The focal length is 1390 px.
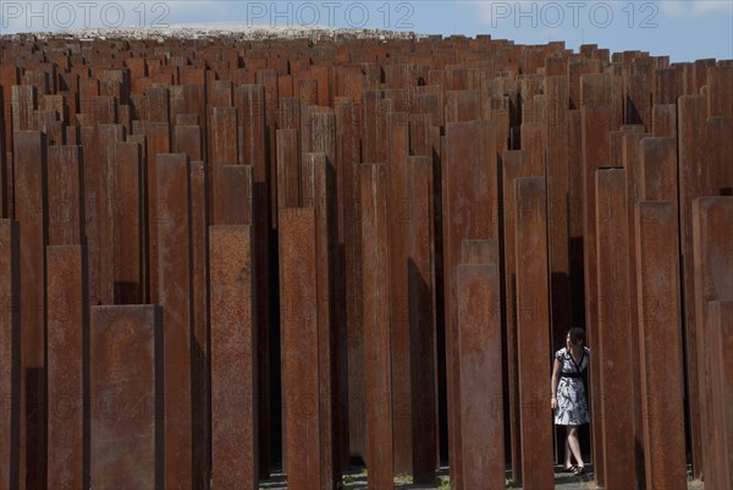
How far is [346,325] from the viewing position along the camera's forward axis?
685 centimetres

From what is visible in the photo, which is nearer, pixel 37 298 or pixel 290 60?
pixel 37 298

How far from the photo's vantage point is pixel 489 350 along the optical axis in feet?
14.3

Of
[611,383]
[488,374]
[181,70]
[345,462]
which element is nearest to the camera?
[488,374]

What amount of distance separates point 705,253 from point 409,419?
89.2 inches

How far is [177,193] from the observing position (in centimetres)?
527

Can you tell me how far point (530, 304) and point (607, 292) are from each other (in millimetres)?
521

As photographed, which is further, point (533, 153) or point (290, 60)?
point (290, 60)

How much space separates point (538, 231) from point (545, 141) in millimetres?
1821

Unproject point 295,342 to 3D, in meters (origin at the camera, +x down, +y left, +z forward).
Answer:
(0.33, 0.24, 4.68)

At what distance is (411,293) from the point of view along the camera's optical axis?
637 cm

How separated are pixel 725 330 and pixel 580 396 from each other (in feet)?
10.3

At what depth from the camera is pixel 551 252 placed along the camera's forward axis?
7.04m

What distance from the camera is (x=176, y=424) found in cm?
465

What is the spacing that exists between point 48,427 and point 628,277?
2.21m

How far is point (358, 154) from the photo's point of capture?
7551 mm

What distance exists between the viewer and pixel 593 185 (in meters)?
6.31

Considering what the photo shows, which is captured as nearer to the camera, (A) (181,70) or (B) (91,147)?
(B) (91,147)

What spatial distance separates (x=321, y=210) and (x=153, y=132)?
4.60 ft

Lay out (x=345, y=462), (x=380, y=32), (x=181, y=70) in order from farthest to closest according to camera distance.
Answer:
(x=380, y=32), (x=181, y=70), (x=345, y=462)

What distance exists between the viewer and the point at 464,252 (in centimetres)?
479

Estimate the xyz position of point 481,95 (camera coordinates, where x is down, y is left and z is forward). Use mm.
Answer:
(-847, -656, 7891)

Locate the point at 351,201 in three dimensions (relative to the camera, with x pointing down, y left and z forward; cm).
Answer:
(-23, 8, 725)
